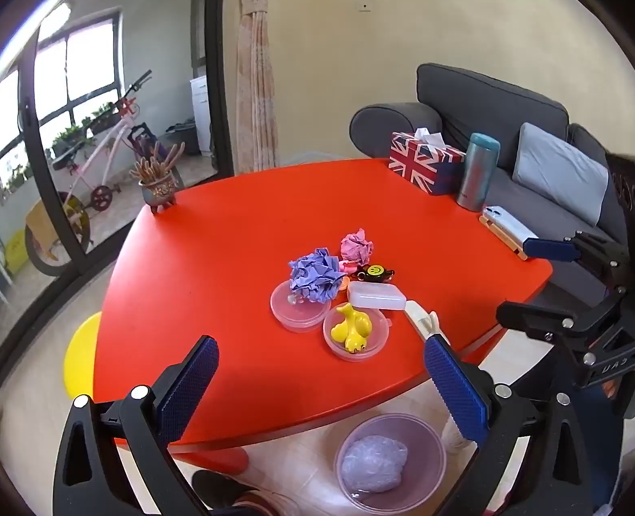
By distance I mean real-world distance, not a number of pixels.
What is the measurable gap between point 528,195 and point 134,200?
8.028ft

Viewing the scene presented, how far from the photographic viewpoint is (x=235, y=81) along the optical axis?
1105 mm

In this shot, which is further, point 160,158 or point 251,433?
point 160,158

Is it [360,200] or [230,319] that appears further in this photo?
[360,200]

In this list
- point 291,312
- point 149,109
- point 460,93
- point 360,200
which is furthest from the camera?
point 149,109

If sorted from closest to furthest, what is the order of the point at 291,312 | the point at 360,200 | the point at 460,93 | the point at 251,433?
the point at 251,433 → the point at 291,312 → the point at 360,200 → the point at 460,93

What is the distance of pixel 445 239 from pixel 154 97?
293.7 centimetres

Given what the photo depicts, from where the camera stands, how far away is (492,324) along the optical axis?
237 millimetres

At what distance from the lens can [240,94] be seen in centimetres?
113.0

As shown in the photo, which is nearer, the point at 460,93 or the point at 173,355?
the point at 173,355

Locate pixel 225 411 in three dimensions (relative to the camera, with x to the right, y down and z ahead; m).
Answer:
(-0.081, 0.132, 0.175)

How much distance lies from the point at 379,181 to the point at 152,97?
2.740 m

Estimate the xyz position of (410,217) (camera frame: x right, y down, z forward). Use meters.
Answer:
(0.162, -0.072, 0.409)

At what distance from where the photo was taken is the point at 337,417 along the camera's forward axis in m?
0.193

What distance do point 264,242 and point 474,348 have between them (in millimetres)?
312

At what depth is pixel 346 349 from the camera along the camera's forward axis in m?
0.192

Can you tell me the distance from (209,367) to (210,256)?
0.868ft

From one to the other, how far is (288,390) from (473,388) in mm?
170

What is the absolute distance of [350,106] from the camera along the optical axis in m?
1.487

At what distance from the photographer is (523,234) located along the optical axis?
339mm

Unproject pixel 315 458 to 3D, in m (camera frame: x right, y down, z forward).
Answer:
(-0.009, 0.502, 0.477)

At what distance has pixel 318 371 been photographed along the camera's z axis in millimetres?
209

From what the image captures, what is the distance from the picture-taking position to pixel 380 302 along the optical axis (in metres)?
0.226
